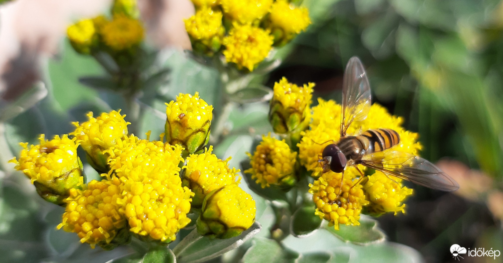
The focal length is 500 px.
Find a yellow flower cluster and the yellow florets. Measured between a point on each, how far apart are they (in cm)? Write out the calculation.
Yellow flower cluster: pixel (138, 180), depth ≈ 4.2 cm
Yellow florets: pixel (51, 163), depth ≈ 4.3 cm
Offset across the image ≈ 0.8 cm
Depth offset = 4.3 − 4.2 = 0.1 cm
Straight-line distance = √(offset across the image² + depth offset²) = √(0.8² + 0.1²) = 0.8 cm
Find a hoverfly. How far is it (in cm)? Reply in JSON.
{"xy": [375, 141], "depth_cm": 5.2}
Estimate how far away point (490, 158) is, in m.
0.078
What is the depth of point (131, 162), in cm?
4.2
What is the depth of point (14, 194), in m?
0.059
